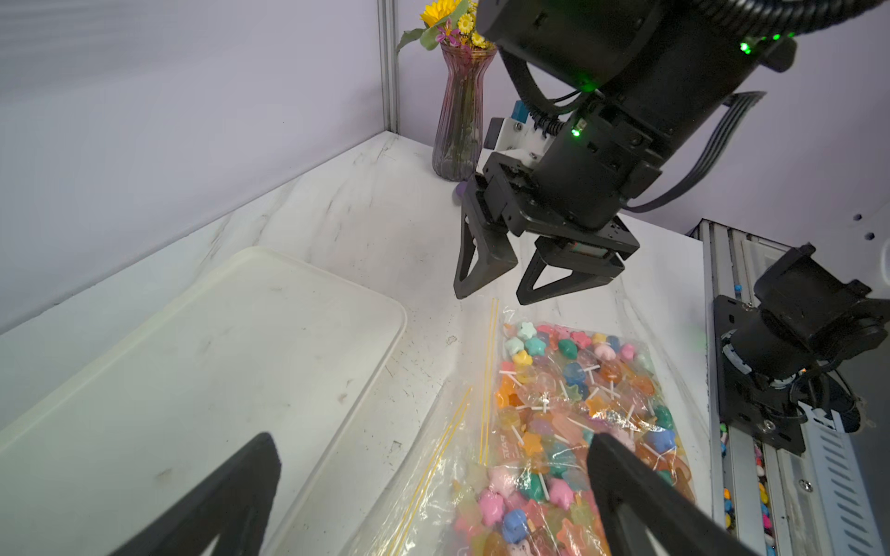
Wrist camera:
How far ahead, along the approach direction, is the white tray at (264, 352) from the gripper fingers? A rough figure will do. Tell me briefly. Answer: Looks like 0.21 meters.
The white tray, left of the hand or right of it? Tell me briefly. Answer: My answer: left.
From the wrist camera view, how far is the ziploc bag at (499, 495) from the fingertips? A rough figure will do. Tell me briefly. Answer: About 0.22 meters from the ziploc bag.
